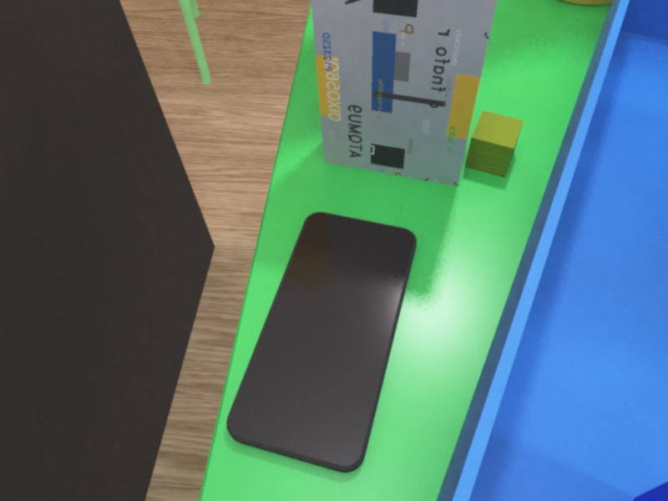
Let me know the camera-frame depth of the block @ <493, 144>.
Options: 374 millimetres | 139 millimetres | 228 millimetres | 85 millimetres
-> 374 millimetres
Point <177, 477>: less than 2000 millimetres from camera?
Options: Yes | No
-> Yes
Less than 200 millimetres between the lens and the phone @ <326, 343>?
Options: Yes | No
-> No
